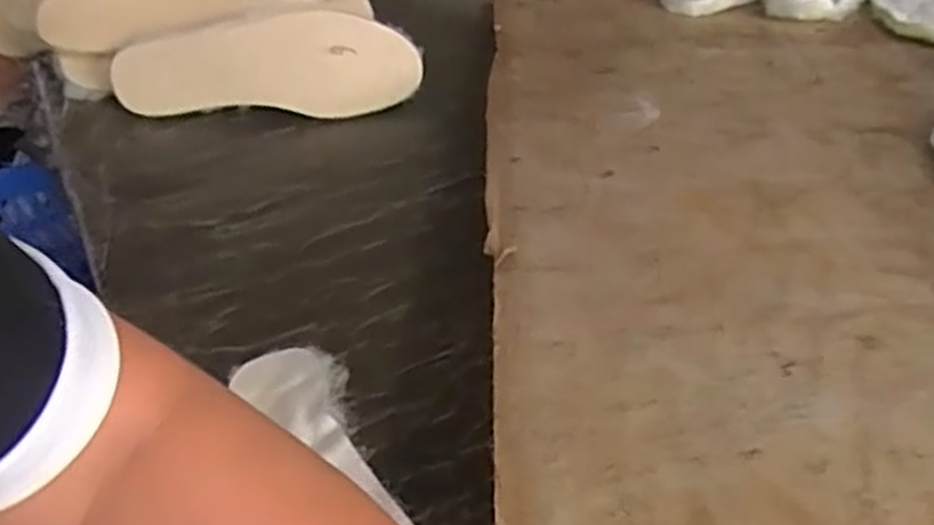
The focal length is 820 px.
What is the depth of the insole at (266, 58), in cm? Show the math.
Edges: (109, 65), (423, 64)
Actual size ≈ 29.2 cm
Size in pixels = sqrt((423 - 109)^2 + (65 - 64)^2) = 314 px
Depth = focal length * actual size / size in pixels = 820 * 29.2 / 314 = 76.3 cm
